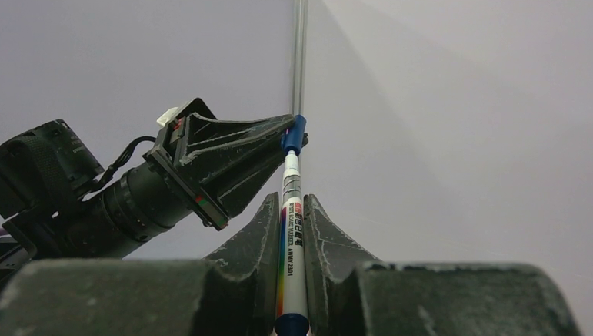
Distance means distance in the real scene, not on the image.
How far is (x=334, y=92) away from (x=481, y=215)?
468 millimetres

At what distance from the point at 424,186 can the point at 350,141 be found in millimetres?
224

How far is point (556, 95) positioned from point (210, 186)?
0.65m

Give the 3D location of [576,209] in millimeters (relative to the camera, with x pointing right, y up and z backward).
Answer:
(497, -73, -586)

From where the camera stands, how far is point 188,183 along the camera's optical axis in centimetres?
22.7

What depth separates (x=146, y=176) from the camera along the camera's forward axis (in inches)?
9.85

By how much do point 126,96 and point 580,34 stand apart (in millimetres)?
833

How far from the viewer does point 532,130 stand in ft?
2.02

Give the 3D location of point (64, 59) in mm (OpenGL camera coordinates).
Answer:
(-435, 203, -615)

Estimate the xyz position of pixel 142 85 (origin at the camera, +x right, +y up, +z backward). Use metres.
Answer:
(-0.317, 0.169, -0.679)

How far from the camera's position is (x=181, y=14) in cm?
72.9

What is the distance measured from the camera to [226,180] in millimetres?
237

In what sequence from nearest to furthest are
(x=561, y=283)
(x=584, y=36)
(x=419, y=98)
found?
1. (x=584, y=36)
2. (x=561, y=283)
3. (x=419, y=98)

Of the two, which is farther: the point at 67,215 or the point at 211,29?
the point at 211,29

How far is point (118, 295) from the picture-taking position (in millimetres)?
32

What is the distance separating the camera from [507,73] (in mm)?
635

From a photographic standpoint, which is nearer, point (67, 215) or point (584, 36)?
point (67, 215)

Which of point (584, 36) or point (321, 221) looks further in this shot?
point (584, 36)

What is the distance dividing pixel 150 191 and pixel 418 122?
65.4 centimetres

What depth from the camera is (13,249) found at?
26.9 cm

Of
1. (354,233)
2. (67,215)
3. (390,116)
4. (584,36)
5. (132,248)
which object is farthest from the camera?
(354,233)

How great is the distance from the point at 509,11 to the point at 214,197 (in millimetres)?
680

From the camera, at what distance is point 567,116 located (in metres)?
0.58
